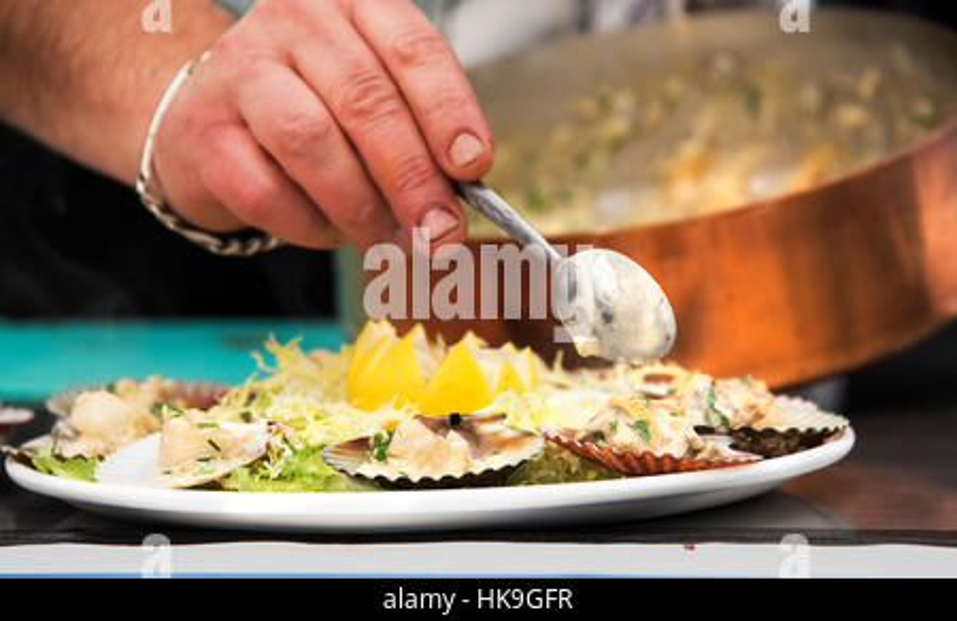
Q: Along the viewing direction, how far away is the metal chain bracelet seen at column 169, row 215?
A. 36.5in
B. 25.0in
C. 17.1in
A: A
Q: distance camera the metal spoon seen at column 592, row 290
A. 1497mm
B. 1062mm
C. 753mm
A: C
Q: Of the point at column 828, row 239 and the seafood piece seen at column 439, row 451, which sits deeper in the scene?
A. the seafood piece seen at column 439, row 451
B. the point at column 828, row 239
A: B
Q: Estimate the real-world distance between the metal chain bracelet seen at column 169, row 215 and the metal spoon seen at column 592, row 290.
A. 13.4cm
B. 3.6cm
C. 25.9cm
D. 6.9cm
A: C
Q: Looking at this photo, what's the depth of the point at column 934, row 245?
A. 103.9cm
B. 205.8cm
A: A
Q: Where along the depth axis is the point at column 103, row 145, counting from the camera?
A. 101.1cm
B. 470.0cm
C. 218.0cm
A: A
